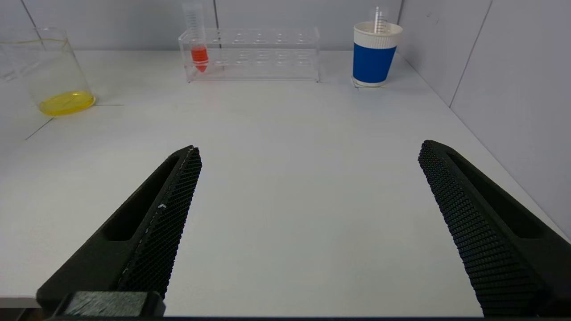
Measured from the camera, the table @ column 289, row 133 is 0.39 meters away.
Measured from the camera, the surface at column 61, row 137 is 0.38 meters away.
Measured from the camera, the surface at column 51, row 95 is 0.40 meters away.
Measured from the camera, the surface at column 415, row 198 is 0.29 meters away.
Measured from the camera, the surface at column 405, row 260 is 0.24 meters away.
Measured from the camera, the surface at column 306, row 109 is 0.44 meters away.
